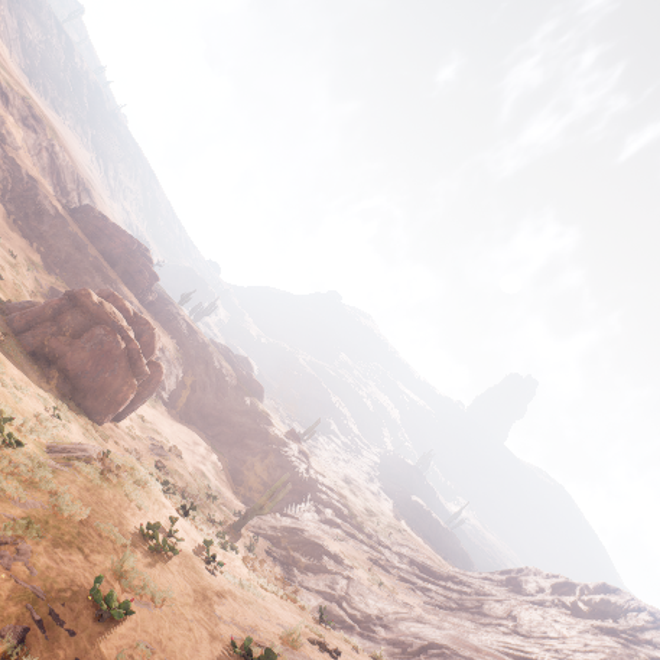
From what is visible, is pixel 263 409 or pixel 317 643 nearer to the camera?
pixel 317 643

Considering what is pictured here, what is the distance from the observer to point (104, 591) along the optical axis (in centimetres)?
756

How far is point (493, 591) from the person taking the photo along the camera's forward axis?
4644cm

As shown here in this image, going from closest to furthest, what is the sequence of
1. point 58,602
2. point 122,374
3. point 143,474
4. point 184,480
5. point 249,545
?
point 58,602
point 143,474
point 122,374
point 184,480
point 249,545

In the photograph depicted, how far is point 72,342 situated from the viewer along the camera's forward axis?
21595 mm

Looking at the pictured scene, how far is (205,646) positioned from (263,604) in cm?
402

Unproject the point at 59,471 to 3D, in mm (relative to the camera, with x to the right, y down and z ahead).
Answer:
(-6123, 3130, 10279)

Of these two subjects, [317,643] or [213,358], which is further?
[213,358]

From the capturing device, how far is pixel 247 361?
6708cm

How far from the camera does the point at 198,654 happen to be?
25.7 ft

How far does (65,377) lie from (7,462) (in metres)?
13.5

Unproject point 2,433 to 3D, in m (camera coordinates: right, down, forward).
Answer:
(-7.29, 2.26, 9.92)

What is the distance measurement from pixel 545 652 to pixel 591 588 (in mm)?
22166

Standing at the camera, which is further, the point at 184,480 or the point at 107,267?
the point at 107,267

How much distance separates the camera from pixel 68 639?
6369 mm

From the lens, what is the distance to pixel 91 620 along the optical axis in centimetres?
684

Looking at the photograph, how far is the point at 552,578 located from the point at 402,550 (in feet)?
66.7

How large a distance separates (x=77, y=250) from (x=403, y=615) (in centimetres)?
4152

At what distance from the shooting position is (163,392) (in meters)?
47.6

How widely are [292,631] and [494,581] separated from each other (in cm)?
5137

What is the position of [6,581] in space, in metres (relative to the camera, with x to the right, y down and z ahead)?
(-4.52, 3.44, 6.42)

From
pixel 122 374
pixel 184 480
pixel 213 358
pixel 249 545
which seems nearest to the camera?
pixel 122 374

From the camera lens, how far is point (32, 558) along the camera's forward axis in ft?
23.0
